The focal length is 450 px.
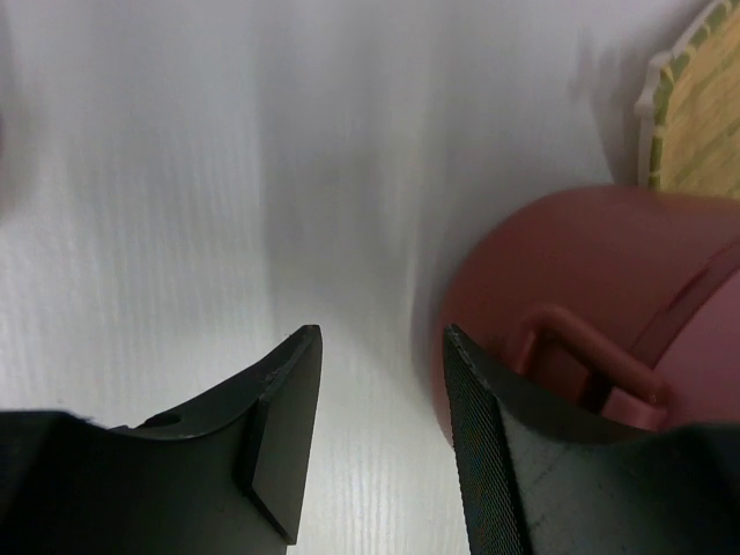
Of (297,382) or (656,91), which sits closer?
(297,382)

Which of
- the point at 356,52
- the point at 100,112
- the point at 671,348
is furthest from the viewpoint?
the point at 356,52

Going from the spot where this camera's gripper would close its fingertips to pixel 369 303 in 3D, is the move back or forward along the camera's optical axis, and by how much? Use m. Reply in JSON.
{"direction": "forward", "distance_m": 0.033}

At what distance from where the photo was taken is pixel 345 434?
197 millimetres

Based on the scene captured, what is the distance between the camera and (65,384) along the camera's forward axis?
14.9 cm

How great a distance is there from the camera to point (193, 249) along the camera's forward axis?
15.2 cm

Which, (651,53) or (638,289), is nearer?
(638,289)

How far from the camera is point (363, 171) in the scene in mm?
165

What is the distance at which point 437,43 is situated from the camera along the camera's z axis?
16.1 centimetres

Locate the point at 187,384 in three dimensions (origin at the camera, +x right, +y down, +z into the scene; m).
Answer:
(-0.069, 0.039, 0.165)

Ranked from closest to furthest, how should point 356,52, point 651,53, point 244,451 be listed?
point 244,451
point 356,52
point 651,53

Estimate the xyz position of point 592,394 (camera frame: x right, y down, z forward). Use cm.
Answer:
(5.7, 3.1, 11.8)

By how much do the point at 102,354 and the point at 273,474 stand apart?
0.095 m

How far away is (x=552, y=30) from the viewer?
176 mm

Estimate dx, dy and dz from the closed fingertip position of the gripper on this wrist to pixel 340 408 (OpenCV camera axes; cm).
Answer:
(-1.6, 3.6, 4.2)

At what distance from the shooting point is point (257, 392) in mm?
90

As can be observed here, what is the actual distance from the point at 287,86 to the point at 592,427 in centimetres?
13.2

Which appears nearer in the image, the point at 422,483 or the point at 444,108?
the point at 444,108

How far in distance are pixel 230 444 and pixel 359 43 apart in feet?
0.444

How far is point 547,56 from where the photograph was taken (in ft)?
0.586

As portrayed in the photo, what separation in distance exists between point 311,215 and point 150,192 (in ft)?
0.173

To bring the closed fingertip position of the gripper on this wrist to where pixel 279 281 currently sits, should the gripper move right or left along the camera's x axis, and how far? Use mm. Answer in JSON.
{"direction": "left", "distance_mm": 36}

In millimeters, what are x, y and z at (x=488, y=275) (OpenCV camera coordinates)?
(42, -1, 168)

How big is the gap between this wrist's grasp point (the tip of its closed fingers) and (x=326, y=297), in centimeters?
3.4

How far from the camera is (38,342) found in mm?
143

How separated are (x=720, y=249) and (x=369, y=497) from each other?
17.5cm

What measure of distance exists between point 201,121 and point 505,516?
13.5cm
